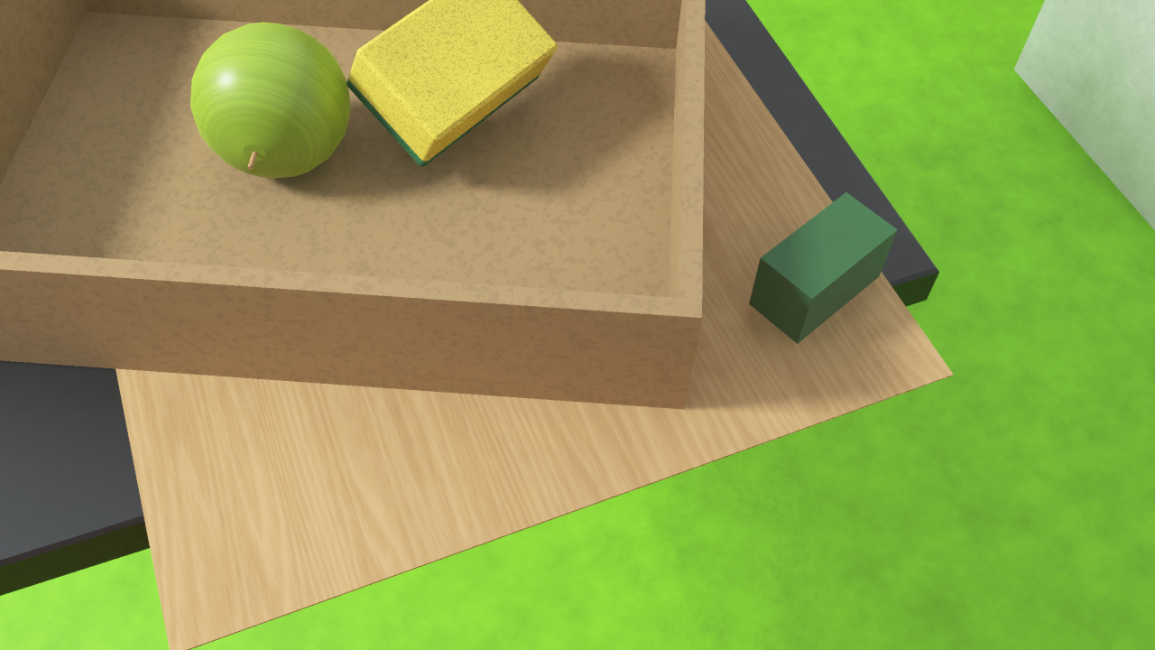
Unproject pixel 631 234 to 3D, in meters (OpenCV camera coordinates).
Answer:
(0.028, -0.048, 0.581)

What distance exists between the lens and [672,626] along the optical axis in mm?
1426

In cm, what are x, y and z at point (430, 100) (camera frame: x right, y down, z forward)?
(-7.3, -11.2, 55.2)

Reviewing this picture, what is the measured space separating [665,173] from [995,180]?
145.3 cm

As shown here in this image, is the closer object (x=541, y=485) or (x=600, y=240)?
(x=541, y=485)

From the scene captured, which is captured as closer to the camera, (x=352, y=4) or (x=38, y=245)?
(x=38, y=245)

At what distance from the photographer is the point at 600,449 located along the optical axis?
20.09 inches

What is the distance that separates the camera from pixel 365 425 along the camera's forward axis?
51.5 centimetres

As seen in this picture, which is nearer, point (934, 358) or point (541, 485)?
point (541, 485)

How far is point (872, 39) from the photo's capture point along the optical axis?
6.853 ft

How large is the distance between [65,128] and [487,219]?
0.248 metres

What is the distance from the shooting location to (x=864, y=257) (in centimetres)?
53.2

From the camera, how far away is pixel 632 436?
514 mm

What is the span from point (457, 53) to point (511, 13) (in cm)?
4.0

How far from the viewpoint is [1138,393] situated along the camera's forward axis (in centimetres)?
164.3

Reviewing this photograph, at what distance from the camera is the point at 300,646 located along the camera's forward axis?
1.402 metres

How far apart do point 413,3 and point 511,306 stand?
26.9 cm
